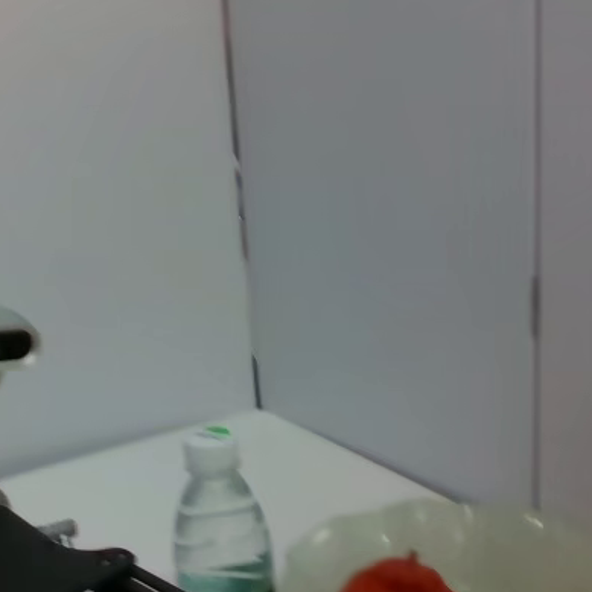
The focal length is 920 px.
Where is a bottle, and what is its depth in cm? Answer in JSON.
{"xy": [222, 560], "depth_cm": 53.7}
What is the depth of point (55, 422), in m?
0.994
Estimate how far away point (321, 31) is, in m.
0.835
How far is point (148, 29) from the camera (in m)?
0.941
